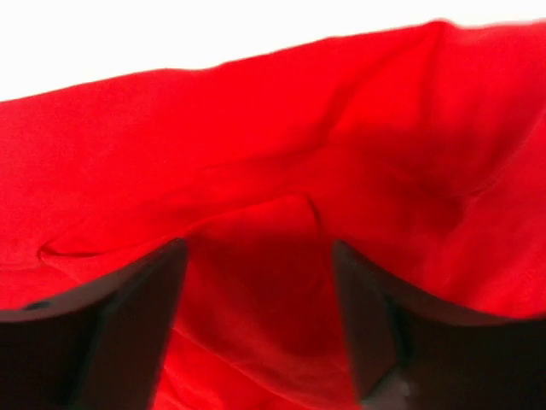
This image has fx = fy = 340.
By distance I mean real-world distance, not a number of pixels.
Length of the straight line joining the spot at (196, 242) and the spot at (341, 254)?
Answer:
roughly 7.1 cm
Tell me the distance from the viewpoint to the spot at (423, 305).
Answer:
roughly 7.7 cm
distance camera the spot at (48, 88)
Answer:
roughly 18.2 cm
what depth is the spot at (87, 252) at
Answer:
roughly 19.4 cm
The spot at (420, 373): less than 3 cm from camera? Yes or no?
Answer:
no
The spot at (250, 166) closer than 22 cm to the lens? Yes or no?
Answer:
yes
